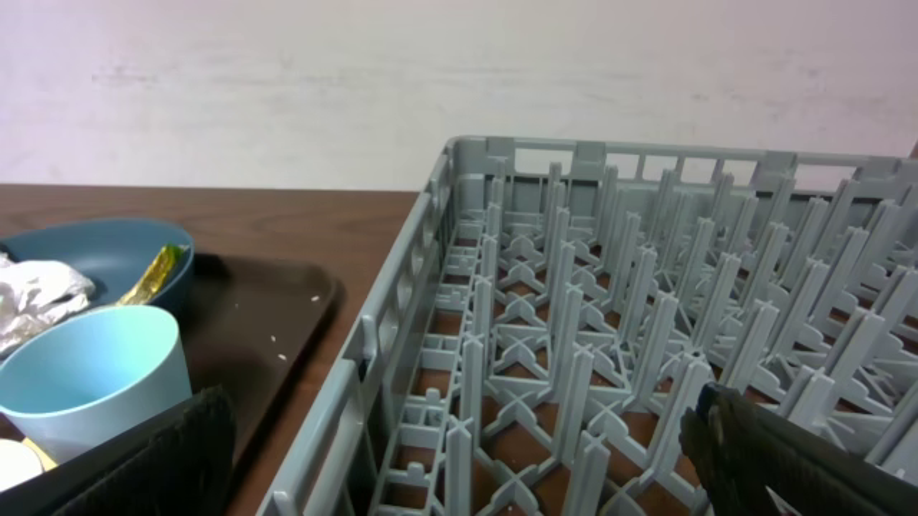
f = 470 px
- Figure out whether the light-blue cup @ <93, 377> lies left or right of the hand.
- Left
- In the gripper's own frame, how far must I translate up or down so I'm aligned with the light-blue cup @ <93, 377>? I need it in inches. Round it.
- 4 inches down
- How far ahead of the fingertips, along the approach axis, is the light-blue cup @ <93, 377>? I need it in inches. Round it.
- 5 inches
